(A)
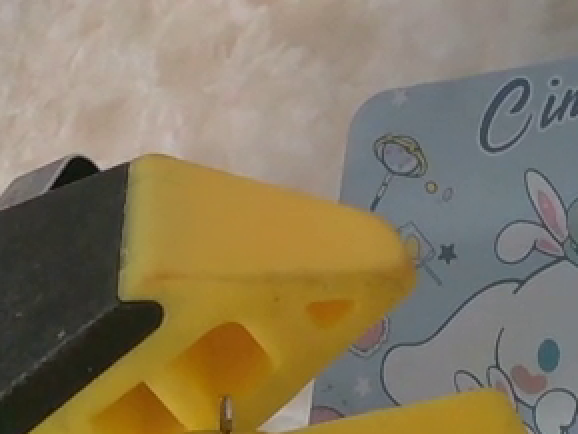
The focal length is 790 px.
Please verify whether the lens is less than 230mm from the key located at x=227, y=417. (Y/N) Y
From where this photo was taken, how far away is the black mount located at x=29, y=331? around 90mm
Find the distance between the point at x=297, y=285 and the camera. around 94mm
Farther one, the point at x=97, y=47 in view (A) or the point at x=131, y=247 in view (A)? the point at x=97, y=47 in view (A)
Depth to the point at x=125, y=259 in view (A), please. around 90mm
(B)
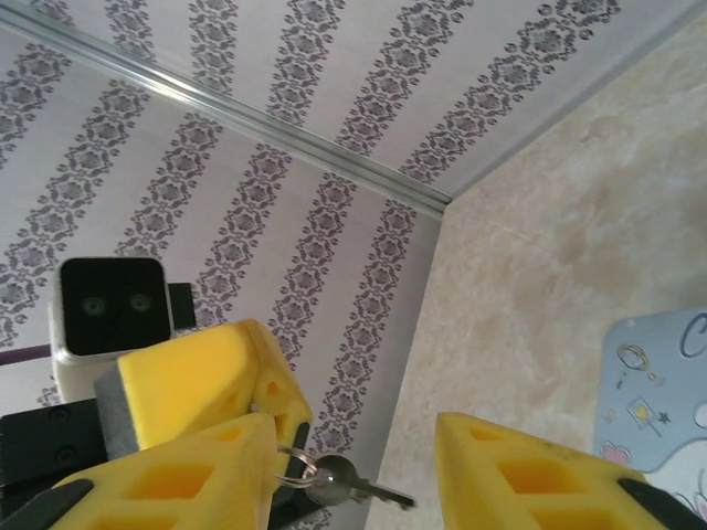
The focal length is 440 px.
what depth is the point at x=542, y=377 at around 410mm
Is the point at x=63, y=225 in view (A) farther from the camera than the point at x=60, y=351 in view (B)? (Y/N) N
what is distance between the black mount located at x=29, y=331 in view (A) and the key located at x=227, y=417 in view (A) around 26mm
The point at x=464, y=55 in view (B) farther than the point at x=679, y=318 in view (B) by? around 336mm
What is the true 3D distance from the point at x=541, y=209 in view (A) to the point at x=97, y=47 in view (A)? around 392mm
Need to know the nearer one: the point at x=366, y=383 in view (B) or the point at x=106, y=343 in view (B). the point at x=106, y=343 in view (B)
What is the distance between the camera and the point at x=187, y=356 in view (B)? around 116mm
